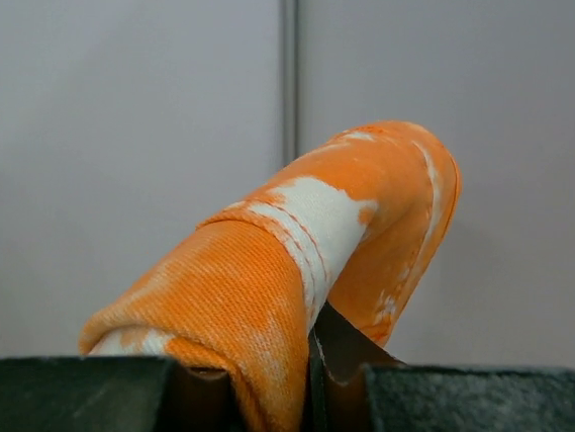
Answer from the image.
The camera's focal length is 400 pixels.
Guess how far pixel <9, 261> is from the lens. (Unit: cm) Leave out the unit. 61.9
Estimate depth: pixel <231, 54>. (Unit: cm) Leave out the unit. 52.1
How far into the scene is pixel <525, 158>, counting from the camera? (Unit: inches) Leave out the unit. 12.2
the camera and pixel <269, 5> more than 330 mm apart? yes
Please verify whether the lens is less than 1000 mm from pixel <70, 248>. yes
